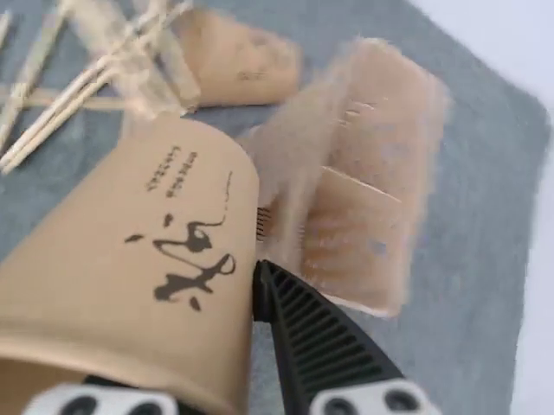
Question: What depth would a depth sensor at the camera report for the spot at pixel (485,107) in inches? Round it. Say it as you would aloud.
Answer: Twenty inches.

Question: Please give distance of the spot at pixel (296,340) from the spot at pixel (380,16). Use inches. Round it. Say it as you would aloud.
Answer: Seventeen inches.

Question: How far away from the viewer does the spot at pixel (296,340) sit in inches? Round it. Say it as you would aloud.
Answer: Four inches.

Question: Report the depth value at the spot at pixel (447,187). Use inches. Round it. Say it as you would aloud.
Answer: Eighteen inches.

